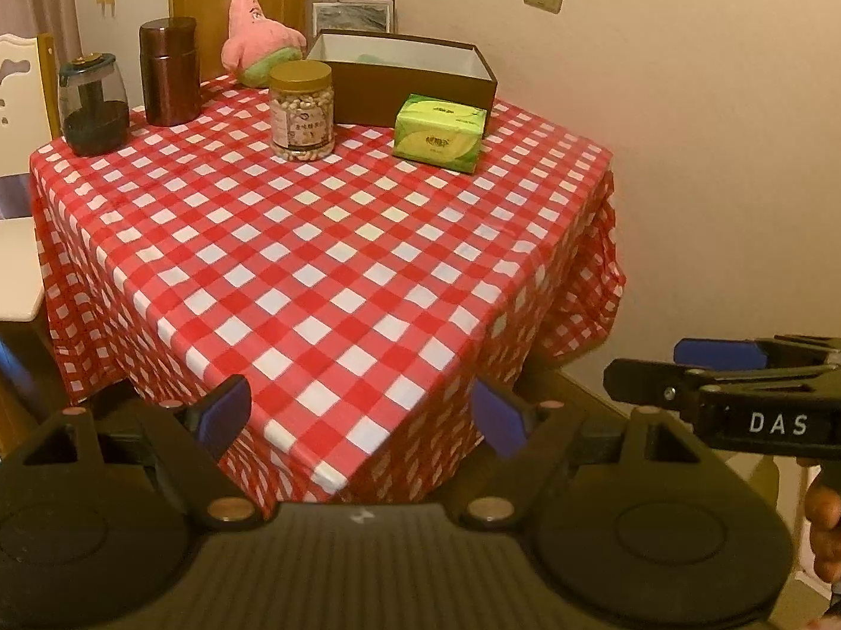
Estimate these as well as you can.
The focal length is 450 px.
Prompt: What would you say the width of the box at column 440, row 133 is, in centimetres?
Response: Approx. 13.3 centimetres

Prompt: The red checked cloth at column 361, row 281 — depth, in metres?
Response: Approx. 0.489 metres

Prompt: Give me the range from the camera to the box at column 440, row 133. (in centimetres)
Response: Approx. 63.7 centimetres

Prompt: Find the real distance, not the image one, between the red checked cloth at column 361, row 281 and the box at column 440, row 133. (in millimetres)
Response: Approx. 291 millimetres

